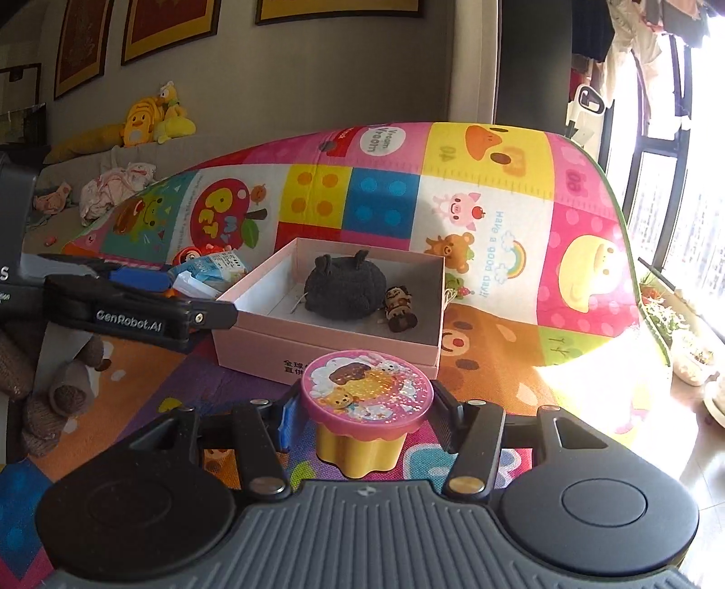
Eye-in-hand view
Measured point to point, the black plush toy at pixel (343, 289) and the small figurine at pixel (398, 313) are 6.9 cm apart.
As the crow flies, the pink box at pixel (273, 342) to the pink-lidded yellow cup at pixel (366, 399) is 17.9 cm.
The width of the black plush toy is 8.9 cm.
